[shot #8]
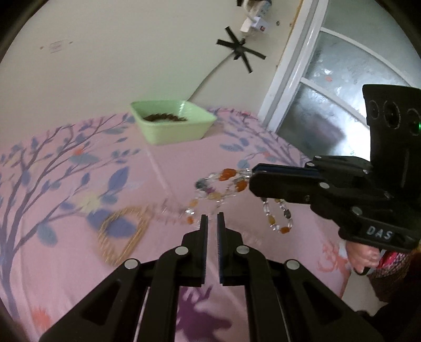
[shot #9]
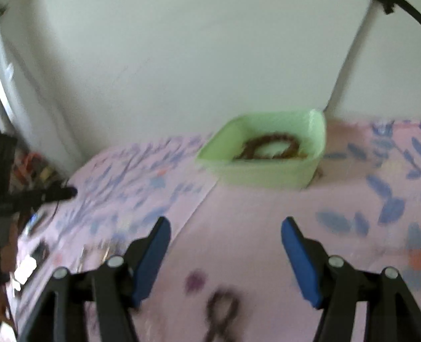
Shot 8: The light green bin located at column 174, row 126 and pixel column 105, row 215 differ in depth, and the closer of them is pixel column 105, row 215.
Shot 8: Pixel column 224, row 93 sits 0.502 m from the camera.
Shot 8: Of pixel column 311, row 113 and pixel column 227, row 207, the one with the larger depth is pixel column 311, row 113.
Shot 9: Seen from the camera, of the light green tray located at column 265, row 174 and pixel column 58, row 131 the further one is pixel column 58, row 131.
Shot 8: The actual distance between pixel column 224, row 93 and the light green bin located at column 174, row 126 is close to 0.314 m.
